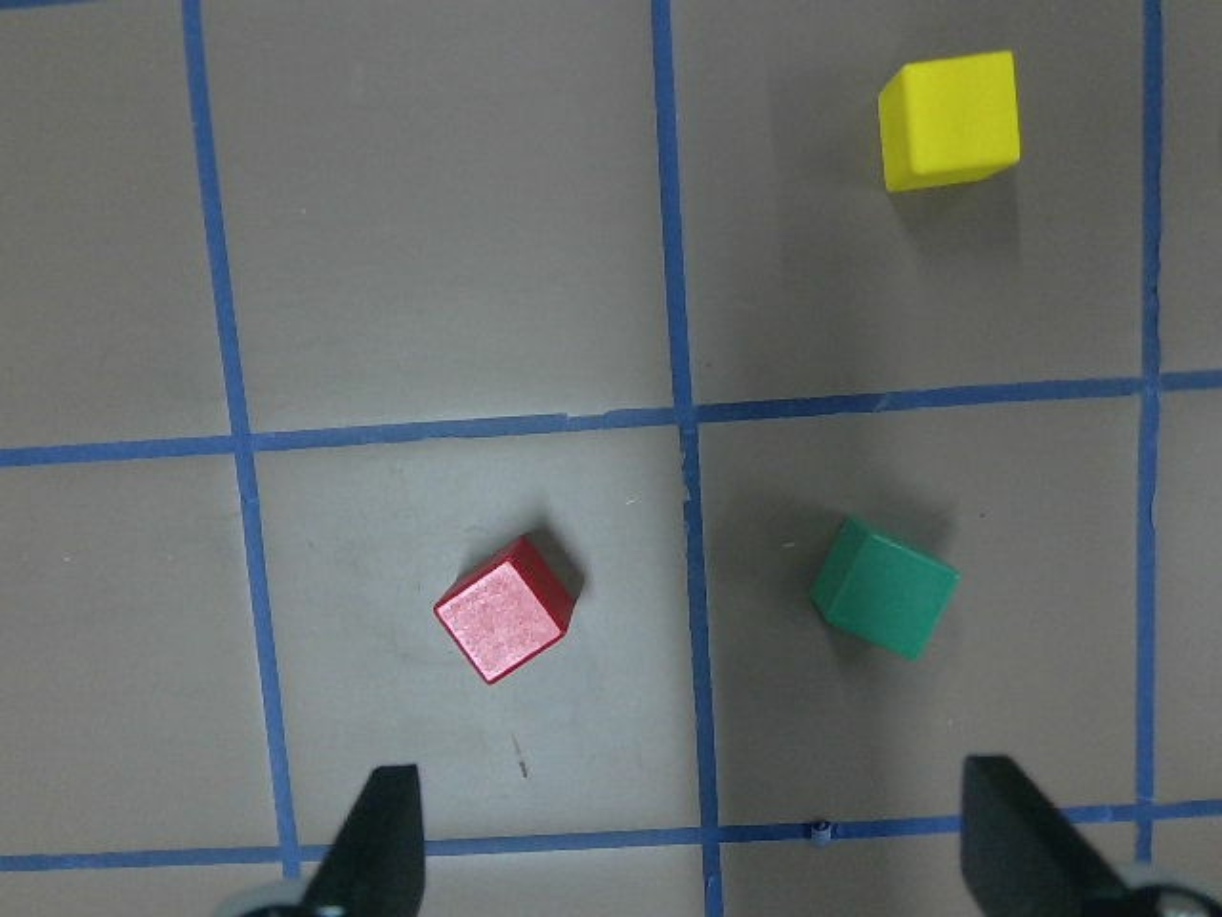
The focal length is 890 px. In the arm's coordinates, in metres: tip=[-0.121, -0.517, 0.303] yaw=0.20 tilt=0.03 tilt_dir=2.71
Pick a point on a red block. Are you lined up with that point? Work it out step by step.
Red block: pixel (503, 612)
Spot straight below the gripper: (657, 512)
Offset right in the image ≈ -0.077 m
Offset up in the image ≈ -0.041 m
Image right, in the arm's axes = (cos(yaw), sin(yaw)) = (cos(0.20), sin(0.20)) = (0.980, 0.199)
Image up, in the arm's axes = (-sin(yaw), cos(yaw)) = (-0.199, 0.980)
Move = offset right × image right + offset up × image up = -0.077 × (0.980, 0.199) + (-0.041) × (-0.199, 0.980) = (-0.067, -0.056) m
New position = tip + move = (-0.121, -0.517) + (-0.067, -0.056) = (-0.188, -0.573) m
Length of the move = √((-0.067)² + (-0.056)²) = 0.087 m
Lined up (within 0.02 m)? 0.087 ≥ 0.02, so no
